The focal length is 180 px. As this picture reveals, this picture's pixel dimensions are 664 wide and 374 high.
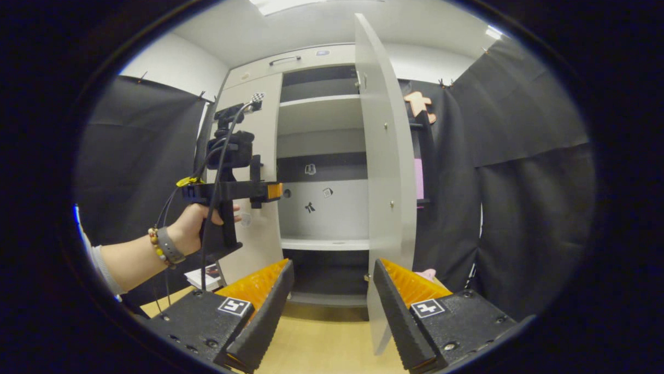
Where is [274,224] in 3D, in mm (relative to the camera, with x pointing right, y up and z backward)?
(-148, -107, -421)

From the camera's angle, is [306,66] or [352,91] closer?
[306,66]

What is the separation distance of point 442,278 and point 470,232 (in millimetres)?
414

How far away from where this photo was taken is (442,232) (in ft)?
2.887

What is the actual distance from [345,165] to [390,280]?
562mm

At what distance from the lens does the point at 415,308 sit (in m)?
0.061

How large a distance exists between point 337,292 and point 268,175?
18.91 inches

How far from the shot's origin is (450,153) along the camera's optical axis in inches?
34.18

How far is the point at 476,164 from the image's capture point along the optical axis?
78.6 cm

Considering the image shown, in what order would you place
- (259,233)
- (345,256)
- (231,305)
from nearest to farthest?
(231,305)
(259,233)
(345,256)

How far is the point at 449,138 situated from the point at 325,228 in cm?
93.9

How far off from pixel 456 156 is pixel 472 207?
37.4 cm

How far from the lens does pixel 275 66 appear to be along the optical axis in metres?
0.448

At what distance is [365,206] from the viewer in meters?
0.633

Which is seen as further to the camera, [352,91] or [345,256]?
[345,256]

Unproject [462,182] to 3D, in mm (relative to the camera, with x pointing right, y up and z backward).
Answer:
(786, 42, -844)

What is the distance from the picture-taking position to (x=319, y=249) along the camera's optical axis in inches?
17.14

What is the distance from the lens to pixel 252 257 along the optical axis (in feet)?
1.422

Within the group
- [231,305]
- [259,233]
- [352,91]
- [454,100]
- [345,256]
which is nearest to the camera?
[231,305]

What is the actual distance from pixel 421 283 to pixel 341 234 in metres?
0.572

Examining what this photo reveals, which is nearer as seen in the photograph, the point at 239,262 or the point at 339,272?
the point at 239,262

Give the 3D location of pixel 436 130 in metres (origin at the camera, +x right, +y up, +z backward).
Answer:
(0.638, 0.399, -0.890)

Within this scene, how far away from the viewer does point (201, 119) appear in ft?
2.999
